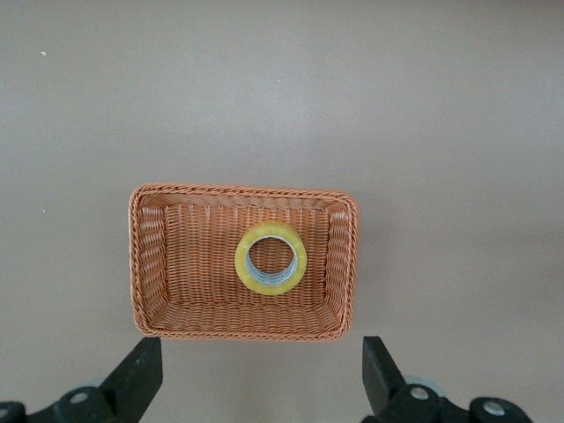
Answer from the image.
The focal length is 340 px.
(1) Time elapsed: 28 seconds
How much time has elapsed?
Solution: 28 seconds have elapsed.
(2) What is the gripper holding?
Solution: Nothing
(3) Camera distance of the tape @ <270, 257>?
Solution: The distance between the lens and the tape @ <270, 257> is 58.4 cm.
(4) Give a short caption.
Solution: Tape roll in a woven basket
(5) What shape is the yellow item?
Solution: A round ring
